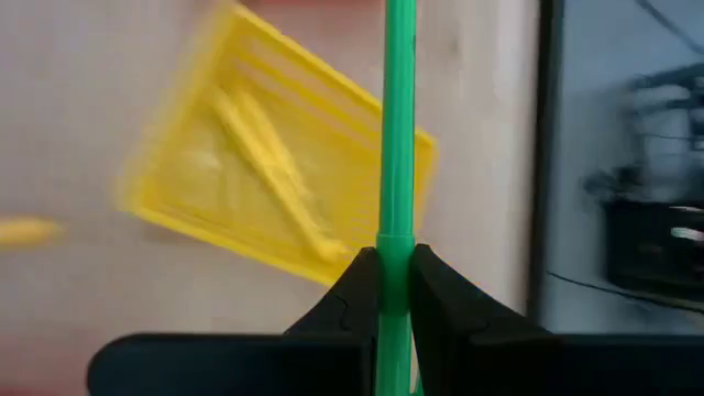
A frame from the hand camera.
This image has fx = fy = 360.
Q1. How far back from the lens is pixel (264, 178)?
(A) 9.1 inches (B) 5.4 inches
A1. A

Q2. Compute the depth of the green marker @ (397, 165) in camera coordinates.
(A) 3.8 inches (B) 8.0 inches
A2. A

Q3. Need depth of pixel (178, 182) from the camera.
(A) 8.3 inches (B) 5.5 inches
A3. A

